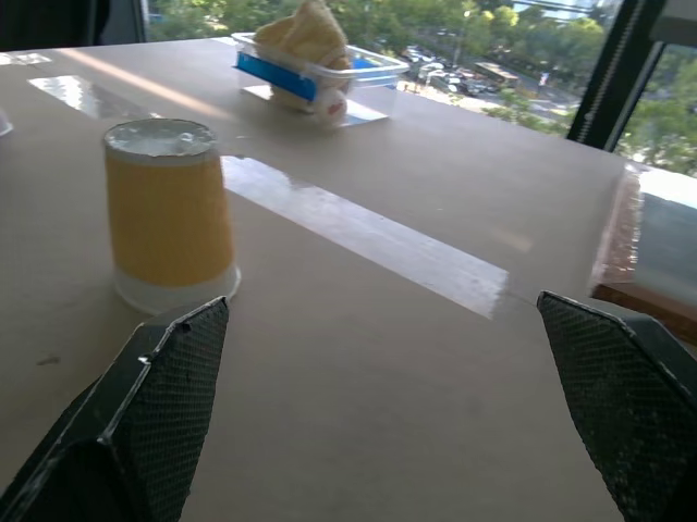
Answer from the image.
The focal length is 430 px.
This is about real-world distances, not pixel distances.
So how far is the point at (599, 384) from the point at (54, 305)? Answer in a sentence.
In the real scene, the point at (599, 384) and the point at (54, 305) are separated by 240mm, point to point.
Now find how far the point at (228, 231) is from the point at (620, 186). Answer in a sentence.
The Euclidean distance from the point at (620, 186) to the point at (228, 231) measures 375mm.
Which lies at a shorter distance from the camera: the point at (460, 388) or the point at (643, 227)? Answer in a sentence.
When the point at (460, 388) and the point at (643, 227) are compared by distance to the camera, the closer is the point at (460, 388).
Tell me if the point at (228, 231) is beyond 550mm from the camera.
no
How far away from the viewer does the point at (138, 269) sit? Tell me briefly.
The point at (138, 269) appears at a camera distance of 217mm.
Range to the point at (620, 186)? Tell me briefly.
The point at (620, 186) appears at a camera distance of 408mm.
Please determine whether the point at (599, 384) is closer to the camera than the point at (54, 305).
yes
